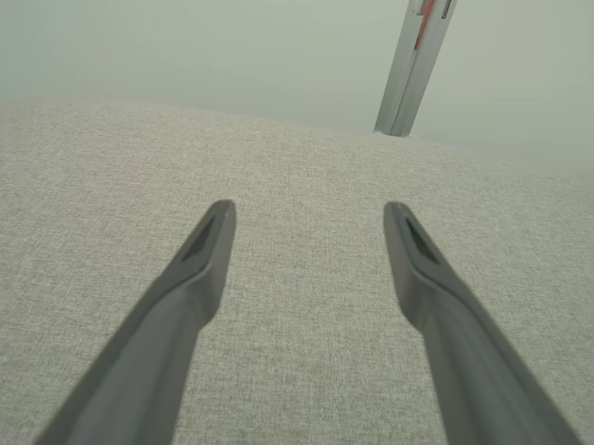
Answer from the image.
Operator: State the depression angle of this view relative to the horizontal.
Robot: Roughly 42 deg
